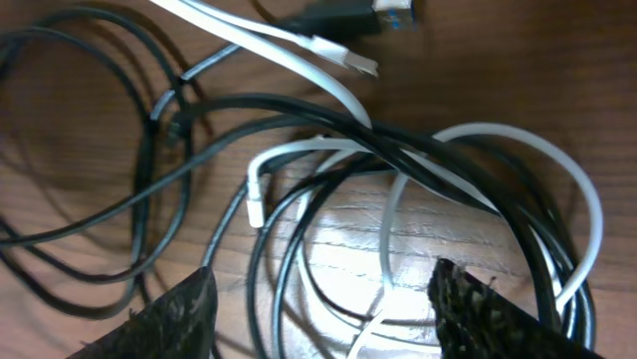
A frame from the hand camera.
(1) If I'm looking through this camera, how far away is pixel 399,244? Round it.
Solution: about 5 in
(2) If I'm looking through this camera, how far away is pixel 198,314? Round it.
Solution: about 3 in
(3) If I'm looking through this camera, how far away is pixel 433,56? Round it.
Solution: about 5 in
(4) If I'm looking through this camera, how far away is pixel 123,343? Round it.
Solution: about 2 in
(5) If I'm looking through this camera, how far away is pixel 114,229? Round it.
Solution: about 7 in
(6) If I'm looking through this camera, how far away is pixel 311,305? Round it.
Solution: about 6 in
